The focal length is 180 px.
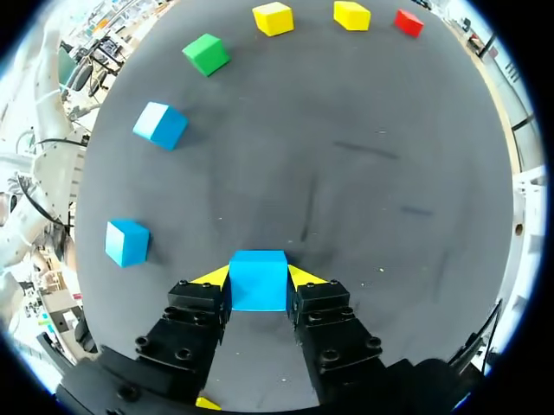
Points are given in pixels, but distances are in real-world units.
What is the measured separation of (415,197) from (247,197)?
0.124 metres

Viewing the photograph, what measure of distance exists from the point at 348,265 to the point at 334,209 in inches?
1.54

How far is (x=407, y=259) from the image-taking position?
0.098 metres

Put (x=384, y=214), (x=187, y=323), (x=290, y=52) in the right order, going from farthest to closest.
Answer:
(x=290, y=52) → (x=384, y=214) → (x=187, y=323)

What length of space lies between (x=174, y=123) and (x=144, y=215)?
8.5cm

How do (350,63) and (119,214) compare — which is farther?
(119,214)

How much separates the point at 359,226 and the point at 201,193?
11.3cm

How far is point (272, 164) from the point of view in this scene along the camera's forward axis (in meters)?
0.122

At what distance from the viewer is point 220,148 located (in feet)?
0.426

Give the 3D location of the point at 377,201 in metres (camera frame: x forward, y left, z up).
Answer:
(0.107, -0.076, 0.000)

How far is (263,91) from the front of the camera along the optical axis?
12.8 cm

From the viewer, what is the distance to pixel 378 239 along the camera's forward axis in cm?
10.4

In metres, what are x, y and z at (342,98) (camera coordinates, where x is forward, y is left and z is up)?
(0.116, -0.060, 0.080)

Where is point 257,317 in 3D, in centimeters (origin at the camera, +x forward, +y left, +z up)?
(11.4, 0.5, -8.5)

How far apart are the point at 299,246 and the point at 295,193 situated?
35mm

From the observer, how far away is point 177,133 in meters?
0.133

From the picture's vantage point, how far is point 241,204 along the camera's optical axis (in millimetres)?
123

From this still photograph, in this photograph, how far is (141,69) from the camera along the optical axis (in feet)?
0.555

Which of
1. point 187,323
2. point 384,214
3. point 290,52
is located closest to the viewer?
point 187,323

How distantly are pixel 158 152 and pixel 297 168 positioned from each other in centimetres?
12.1

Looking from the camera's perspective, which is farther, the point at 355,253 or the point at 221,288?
the point at 355,253

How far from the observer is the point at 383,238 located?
0.104 m
